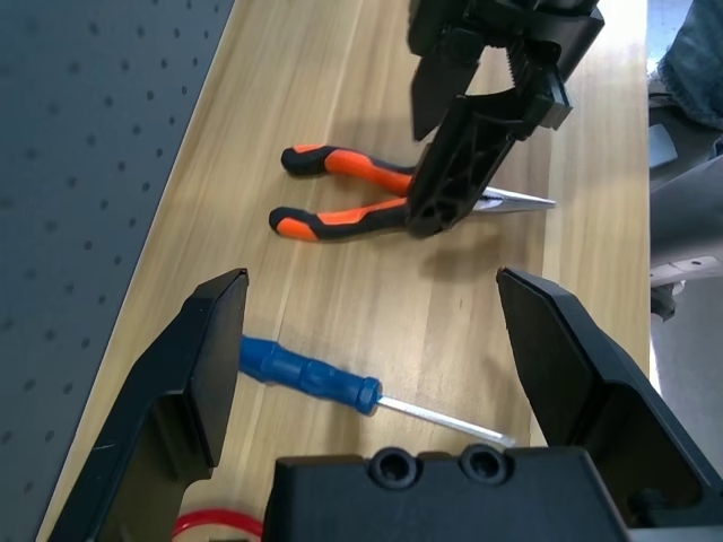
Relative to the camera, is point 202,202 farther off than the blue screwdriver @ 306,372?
yes

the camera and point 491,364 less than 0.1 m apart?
no

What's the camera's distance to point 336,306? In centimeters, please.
About 26.3 cm from the camera.

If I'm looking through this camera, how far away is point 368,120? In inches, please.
The depth is 11.7 in.

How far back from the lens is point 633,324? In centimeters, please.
The camera is 24.2 cm from point 633,324.

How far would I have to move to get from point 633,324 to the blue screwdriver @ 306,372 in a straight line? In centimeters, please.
The distance is about 18.0 cm.

